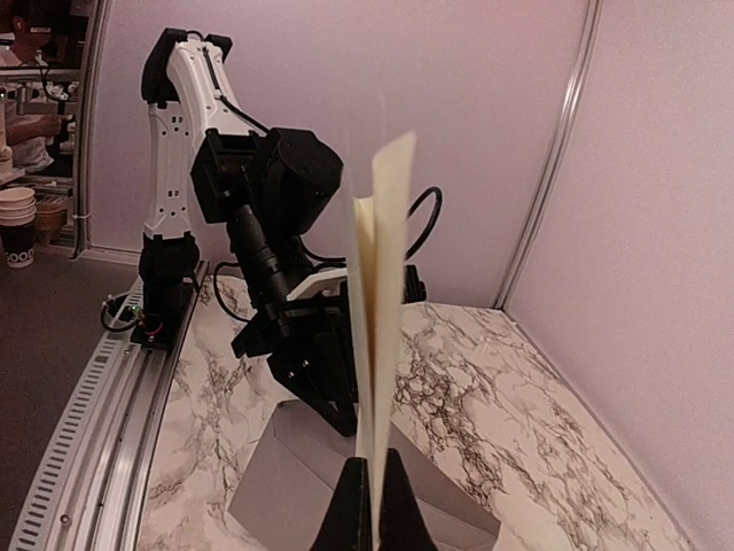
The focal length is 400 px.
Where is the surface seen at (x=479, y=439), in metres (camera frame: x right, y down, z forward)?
(0.177, 0.239, 0.518)

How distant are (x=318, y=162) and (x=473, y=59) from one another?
649 mm

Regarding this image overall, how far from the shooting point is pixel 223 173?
1.062 feet

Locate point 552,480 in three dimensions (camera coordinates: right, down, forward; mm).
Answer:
(275, 292, 458)

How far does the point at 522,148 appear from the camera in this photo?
33.36 inches

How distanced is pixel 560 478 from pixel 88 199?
0.994m

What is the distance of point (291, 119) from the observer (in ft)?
2.376

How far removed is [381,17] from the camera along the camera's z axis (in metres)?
0.667

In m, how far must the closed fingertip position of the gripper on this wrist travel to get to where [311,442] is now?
0.217

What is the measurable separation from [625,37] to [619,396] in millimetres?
761

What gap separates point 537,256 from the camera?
906 mm

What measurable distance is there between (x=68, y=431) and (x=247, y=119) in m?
0.408

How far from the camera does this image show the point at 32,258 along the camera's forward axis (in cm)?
62.0

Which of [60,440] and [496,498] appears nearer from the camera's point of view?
[60,440]

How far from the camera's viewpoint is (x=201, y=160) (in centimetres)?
33.9

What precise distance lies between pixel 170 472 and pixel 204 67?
1.475ft

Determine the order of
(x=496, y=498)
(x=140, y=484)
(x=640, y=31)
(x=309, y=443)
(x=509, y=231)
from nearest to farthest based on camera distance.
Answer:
(x=309, y=443)
(x=140, y=484)
(x=496, y=498)
(x=640, y=31)
(x=509, y=231)

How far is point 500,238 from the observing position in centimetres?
94.0

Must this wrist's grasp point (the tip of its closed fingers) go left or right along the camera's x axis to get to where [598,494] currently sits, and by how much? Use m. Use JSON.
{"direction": "right", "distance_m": 0.349}

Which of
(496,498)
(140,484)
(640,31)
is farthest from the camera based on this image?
(640,31)

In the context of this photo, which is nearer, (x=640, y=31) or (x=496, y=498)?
(x=496, y=498)

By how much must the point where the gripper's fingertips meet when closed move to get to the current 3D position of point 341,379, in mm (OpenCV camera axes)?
(-13, 24, 181)

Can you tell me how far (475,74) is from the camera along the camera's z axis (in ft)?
2.466

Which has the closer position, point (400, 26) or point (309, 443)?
point (309, 443)

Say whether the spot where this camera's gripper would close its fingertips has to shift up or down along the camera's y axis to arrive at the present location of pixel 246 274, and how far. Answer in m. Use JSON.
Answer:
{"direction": "up", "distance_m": 0.050}

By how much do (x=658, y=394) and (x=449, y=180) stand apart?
0.611 meters

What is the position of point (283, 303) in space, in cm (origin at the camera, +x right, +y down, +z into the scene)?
(-5.1, 2.1, 27.1)
